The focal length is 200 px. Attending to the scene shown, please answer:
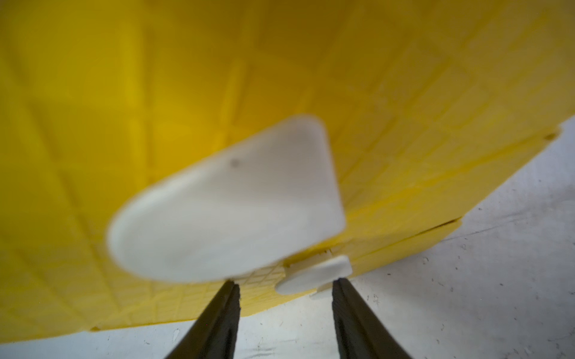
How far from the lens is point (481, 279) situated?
162 millimetres

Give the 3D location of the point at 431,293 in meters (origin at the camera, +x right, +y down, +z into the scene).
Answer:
(0.123, 0.092, 0.168)

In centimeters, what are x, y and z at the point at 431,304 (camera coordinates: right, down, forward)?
(12.1, 9.9, 16.5)

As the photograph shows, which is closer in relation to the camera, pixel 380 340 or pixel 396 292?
pixel 380 340

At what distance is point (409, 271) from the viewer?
0.589 ft

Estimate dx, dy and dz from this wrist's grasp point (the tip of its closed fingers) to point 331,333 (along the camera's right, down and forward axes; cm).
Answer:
(4.1, 7.9, 8.2)

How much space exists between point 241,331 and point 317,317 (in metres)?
0.078

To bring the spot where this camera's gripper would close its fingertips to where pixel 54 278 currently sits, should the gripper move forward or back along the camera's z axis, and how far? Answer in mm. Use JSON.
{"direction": "back", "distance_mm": 47}

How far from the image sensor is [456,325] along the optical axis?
0.507ft

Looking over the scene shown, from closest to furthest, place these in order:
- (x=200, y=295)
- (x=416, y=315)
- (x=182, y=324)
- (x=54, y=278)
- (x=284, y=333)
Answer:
(x=54, y=278) < (x=200, y=295) < (x=416, y=315) < (x=284, y=333) < (x=182, y=324)

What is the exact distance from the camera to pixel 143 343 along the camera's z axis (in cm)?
22.7

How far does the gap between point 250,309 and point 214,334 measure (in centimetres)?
12.1

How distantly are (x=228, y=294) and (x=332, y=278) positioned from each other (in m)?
0.050

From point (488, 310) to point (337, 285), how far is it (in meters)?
0.154

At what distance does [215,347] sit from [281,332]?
0.151 meters

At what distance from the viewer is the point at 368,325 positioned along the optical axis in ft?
0.214

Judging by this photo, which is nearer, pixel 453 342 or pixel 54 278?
pixel 54 278

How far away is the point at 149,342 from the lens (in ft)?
0.738

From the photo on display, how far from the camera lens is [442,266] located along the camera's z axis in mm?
174

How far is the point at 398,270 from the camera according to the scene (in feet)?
0.598

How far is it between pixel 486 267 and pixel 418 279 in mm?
52

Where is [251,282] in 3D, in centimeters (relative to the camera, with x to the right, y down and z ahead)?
(-1.7, 5.2, 10.5)

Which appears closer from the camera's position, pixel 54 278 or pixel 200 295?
pixel 54 278

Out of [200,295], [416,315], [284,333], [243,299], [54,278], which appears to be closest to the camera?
[54,278]

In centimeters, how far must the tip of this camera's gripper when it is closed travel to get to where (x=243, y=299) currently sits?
5.2

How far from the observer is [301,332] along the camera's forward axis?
0.604 ft

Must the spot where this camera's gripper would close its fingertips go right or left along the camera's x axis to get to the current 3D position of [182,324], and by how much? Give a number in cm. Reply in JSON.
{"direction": "left", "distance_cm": 11.3}
